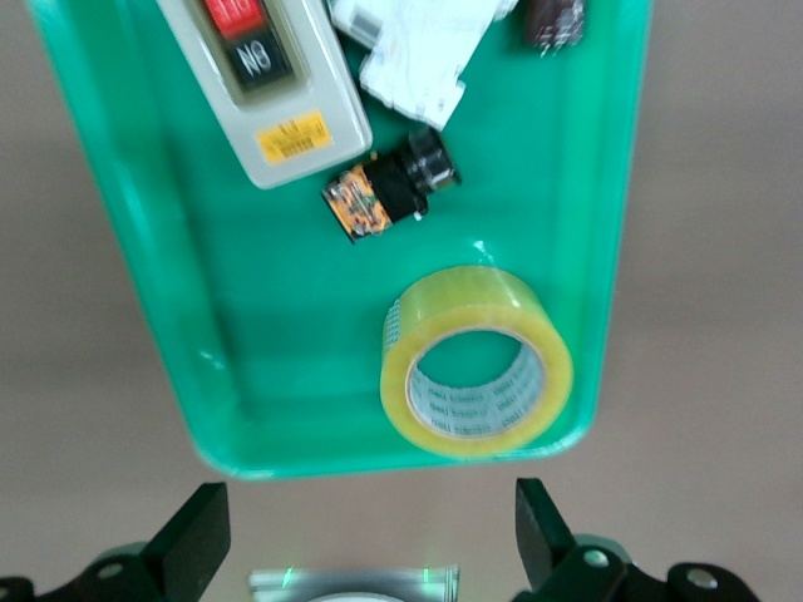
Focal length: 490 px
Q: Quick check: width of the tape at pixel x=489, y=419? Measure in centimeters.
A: 11
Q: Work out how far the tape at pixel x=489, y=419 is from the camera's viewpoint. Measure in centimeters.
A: 31
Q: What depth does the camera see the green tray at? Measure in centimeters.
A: 30
